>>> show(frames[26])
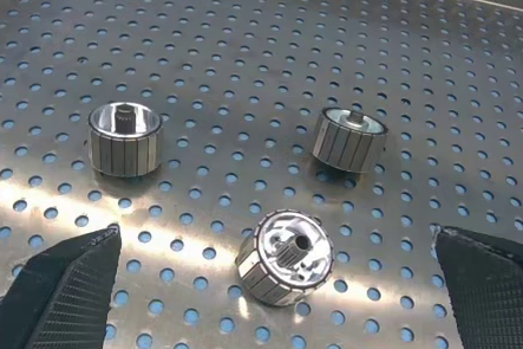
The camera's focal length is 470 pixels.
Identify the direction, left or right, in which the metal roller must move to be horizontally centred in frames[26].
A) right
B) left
B
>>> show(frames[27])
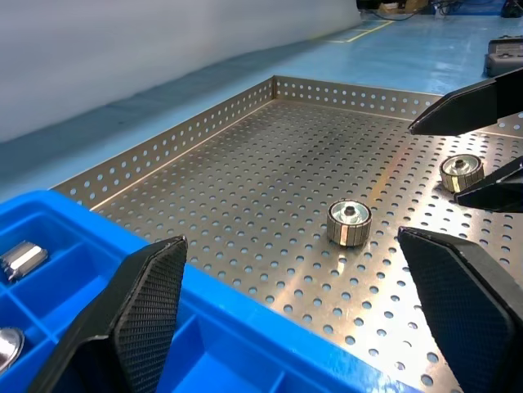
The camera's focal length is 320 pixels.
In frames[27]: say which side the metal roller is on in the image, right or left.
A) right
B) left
A
